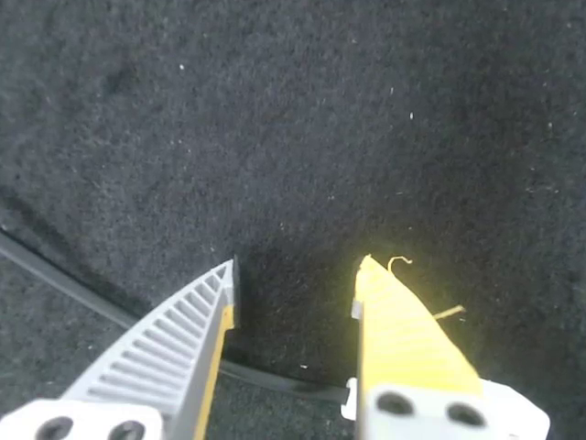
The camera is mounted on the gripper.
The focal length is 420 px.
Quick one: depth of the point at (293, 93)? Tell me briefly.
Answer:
125 mm from the camera.
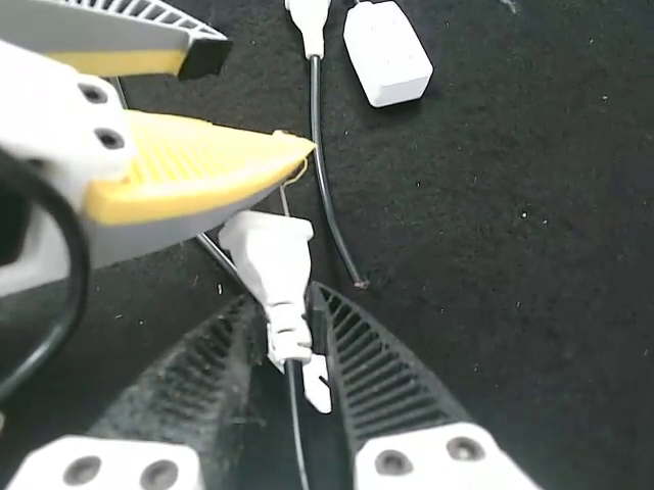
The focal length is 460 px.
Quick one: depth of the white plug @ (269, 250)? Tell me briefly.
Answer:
119 mm from the camera.
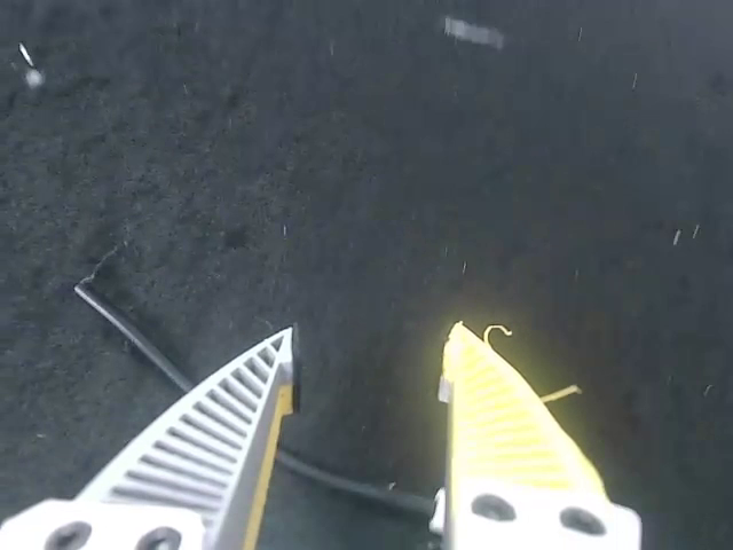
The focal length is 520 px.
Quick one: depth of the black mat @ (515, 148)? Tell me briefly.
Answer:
229 mm from the camera.
